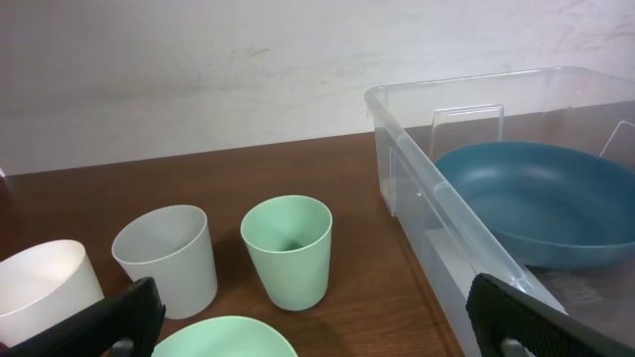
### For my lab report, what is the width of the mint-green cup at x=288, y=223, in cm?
~6.6 cm

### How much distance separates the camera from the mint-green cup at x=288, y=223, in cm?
~31.5 cm

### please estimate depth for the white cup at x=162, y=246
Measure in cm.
~31.1 cm

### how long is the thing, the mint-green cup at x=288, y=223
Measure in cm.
~10.0 cm

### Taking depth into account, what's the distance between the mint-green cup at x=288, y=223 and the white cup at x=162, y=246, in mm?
~124 mm

